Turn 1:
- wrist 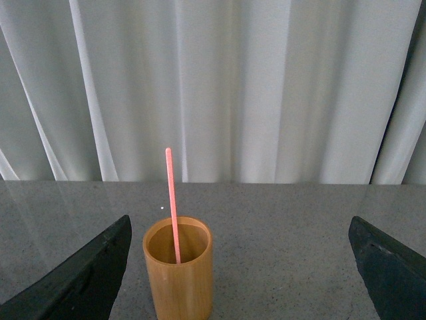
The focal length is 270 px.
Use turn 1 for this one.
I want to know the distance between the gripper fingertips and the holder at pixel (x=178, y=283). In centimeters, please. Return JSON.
{"result_cm": 22.6}
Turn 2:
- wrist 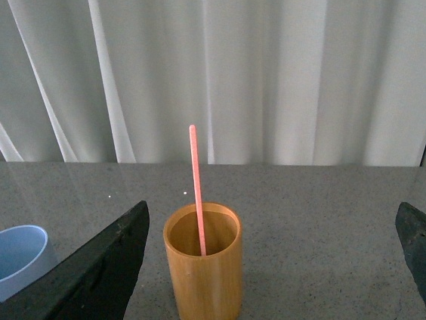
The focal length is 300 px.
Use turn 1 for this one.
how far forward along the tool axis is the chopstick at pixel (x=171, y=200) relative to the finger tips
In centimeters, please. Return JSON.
{"result_cm": 18.9}
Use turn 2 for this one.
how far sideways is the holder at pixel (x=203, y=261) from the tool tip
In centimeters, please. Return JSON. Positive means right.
{"right_cm": -4.4}
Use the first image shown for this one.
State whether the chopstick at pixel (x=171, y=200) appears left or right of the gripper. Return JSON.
{"result": "left"}
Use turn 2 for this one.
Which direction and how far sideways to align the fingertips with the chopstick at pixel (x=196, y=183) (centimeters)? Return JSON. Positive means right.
{"right_cm": -5.9}
